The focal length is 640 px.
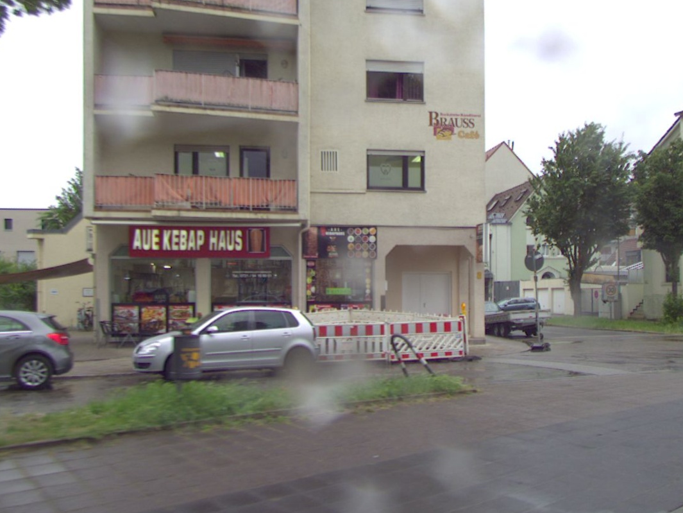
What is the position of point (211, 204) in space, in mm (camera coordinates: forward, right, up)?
(19104, -3867, 1491)

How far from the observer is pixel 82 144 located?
17.9 metres

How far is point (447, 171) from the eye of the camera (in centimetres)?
2071

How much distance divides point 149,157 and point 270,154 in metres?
3.62

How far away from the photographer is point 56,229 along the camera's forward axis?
27213 mm

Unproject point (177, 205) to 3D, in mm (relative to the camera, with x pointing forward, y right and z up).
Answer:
(17824, -4563, 1346)

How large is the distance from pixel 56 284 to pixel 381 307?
15.1 m

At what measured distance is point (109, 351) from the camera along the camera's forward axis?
669 inches

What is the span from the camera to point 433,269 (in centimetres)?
2231

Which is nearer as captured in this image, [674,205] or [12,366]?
[12,366]

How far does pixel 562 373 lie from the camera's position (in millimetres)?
12252

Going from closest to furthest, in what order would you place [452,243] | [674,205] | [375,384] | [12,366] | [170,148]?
[375,384] < [12,366] < [170,148] < [452,243] < [674,205]

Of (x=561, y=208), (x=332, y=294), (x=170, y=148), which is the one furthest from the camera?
(x=561, y=208)

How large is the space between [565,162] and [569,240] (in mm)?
5027

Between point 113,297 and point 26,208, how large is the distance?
4784cm

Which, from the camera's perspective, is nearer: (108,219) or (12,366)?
(12,366)

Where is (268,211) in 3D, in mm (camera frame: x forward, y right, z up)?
(18501, -2125, 1235)

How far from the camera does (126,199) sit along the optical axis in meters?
18.2

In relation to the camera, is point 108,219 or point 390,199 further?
point 390,199

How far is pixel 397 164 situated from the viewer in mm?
24402

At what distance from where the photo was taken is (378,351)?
15851mm

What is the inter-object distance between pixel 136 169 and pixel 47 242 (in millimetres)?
10221

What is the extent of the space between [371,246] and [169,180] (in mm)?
6441
